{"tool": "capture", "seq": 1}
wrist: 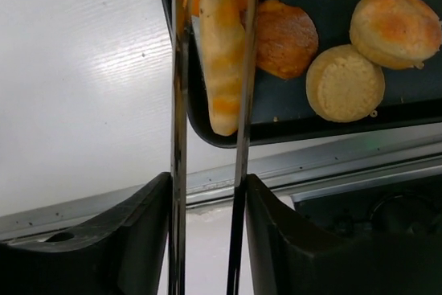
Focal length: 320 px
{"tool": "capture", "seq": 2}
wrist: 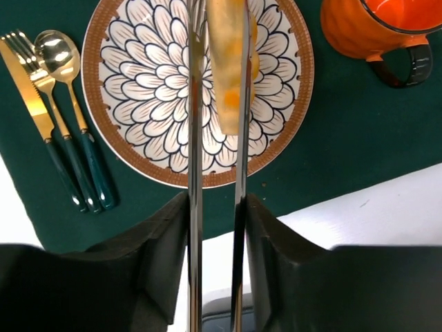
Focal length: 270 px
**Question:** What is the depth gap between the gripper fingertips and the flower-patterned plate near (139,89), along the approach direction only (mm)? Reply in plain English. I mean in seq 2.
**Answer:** That'd be 142 mm.

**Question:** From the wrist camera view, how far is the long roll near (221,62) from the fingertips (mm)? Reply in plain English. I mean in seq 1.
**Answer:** 122 mm away.

